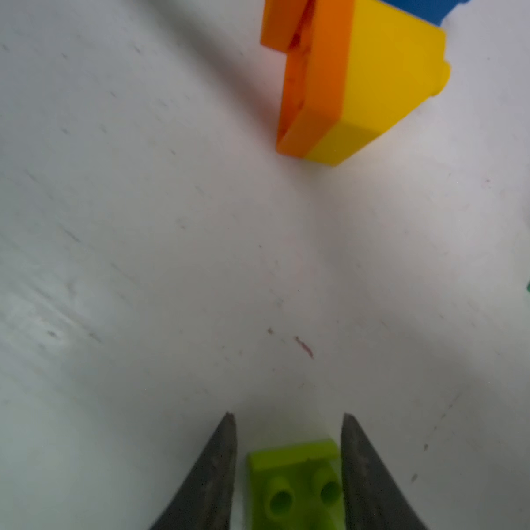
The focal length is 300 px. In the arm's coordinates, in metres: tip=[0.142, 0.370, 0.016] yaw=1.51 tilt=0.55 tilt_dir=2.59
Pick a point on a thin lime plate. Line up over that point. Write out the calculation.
Thin lime plate: at (294, 486)
Spot straight below the gripper: (278, 421)
Offset right in the image ≈ 0.003 m
Offset up in the image ≈ -0.015 m
Image right, in the arm's axes = (cos(yaw), sin(yaw)) = (cos(1.51), sin(1.51)) = (0.061, 0.998)
Image up, in the arm's axes = (-sin(yaw), cos(yaw)) = (-0.998, 0.061)
Move = offset right × image right + offset up × image up = 0.003 × (0.061, 0.998) + (-0.015) × (-0.998, 0.061) = (0.015, 0.002) m
Goal = tip + move = (0.142, 0.370) + (0.015, 0.002) = (0.157, 0.372) m
Length of the move = √(0.015² + 0.002²) = 0.015 m
Already lined up (within 0.02 m)? 0.015 < 0.02, so yes
